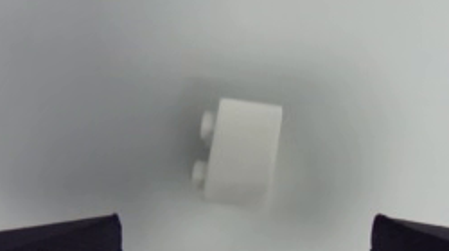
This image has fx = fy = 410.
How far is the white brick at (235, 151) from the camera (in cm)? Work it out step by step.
Actual size ≈ 3.1 cm
Opposite edges: (229, 203), (243, 100)
Apparent size = √((243 - 229)² + (203 - 100)²) = 104 px
Distance from the camera = focal length × actual size / apparent size = 410 × 3.1 / 104 = 12.2 cm
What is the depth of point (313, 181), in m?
0.147
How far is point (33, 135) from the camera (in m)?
0.150
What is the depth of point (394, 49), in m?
0.160
